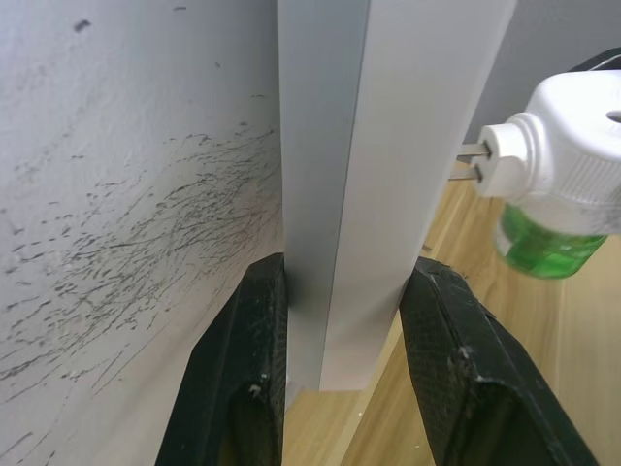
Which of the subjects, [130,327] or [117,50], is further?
[130,327]

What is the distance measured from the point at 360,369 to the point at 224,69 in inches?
3.46

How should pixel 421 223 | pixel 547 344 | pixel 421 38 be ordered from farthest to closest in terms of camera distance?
pixel 547 344, pixel 421 223, pixel 421 38

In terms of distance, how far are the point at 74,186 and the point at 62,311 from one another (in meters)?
0.035

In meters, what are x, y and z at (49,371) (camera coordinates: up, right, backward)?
(-0.037, -0.068, -0.102)

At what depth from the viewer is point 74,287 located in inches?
3.54

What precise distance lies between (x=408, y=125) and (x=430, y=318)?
37 millimetres

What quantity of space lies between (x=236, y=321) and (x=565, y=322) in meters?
0.382

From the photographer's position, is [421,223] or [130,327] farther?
[130,327]

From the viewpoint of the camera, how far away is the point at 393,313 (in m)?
0.092

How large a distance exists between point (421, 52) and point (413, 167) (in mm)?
18

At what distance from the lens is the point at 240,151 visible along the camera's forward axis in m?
0.112

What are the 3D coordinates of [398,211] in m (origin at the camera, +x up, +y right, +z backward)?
(0.004, 0.017, -0.070)

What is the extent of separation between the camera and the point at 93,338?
0.105 metres

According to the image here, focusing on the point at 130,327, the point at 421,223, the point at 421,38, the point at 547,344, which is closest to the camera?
the point at 421,38

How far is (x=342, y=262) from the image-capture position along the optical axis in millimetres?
78

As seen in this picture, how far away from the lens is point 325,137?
0.062 m

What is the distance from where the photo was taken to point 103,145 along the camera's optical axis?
75 mm

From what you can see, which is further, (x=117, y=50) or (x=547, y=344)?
(x=547, y=344)

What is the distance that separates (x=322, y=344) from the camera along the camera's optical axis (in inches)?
3.90

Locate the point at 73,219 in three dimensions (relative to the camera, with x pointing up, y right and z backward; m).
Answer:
(0.002, -0.048, -0.079)

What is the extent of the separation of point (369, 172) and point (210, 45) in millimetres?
50

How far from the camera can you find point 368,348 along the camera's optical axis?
0.334ft
